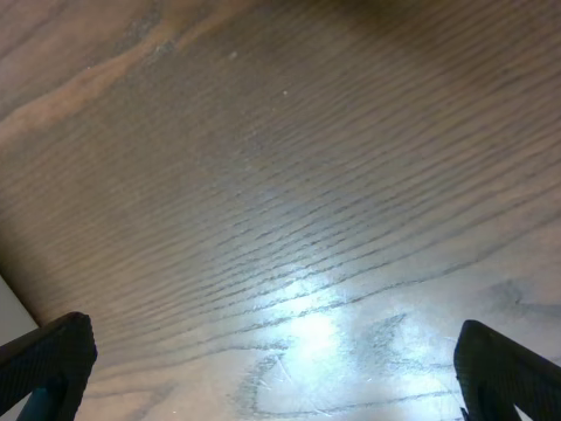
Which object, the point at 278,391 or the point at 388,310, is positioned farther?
the point at 278,391

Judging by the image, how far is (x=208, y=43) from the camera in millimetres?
189

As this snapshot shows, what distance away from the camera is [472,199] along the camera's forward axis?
18.9cm

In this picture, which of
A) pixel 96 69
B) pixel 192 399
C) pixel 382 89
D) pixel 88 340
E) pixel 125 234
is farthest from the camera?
pixel 192 399

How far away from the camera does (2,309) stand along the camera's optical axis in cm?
24.4

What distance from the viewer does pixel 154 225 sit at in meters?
0.22

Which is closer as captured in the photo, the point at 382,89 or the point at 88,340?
the point at 88,340

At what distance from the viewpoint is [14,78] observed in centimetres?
21.2

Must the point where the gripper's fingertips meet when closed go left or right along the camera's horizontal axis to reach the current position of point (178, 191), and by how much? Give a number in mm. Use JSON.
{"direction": "left", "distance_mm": 55}

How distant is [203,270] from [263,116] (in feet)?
0.32

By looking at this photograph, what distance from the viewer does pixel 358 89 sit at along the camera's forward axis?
183mm

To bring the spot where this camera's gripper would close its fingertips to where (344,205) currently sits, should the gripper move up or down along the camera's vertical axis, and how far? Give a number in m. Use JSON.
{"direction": "up", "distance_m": 0.037}

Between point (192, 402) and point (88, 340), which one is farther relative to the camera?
point (192, 402)

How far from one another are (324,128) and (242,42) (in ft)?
0.19

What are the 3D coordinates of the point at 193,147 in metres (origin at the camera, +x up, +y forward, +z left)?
(0.034, 0.206, 0.048)

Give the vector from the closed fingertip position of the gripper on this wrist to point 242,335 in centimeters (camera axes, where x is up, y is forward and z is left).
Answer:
(-4.3, 14.0, 2.1)

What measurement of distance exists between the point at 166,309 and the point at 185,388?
0.06 m

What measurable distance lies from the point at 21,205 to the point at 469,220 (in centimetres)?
26.4

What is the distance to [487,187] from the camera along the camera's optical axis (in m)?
0.19

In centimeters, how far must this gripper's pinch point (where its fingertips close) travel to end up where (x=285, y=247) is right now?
12.0

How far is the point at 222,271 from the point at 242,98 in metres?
0.10

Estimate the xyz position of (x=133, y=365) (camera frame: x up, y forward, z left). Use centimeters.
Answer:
(-10.7, 25.8, 10.1)

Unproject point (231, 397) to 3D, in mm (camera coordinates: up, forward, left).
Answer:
(-124, 250, 32)

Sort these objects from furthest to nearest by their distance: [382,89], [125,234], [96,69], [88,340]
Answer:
1. [125,234]
2. [96,69]
3. [382,89]
4. [88,340]

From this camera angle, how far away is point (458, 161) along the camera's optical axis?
0.18m

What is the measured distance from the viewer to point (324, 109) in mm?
189

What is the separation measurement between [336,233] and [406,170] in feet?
0.16
